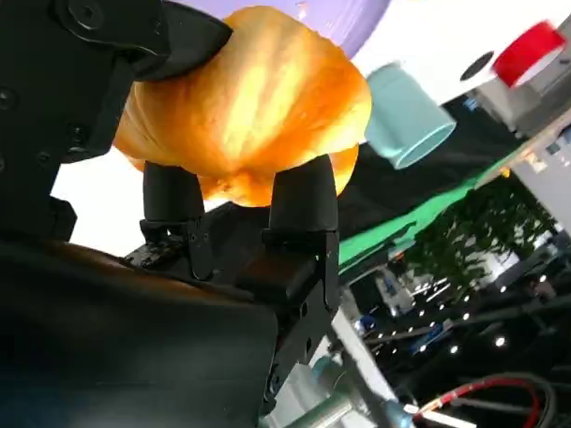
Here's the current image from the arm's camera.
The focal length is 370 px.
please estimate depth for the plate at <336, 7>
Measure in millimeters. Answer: 268
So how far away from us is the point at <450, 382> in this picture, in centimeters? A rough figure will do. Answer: 527
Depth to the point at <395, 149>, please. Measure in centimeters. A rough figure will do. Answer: 38
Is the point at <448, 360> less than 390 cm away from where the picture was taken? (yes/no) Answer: no
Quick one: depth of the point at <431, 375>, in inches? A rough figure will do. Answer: 213
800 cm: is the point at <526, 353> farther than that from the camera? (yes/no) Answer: no
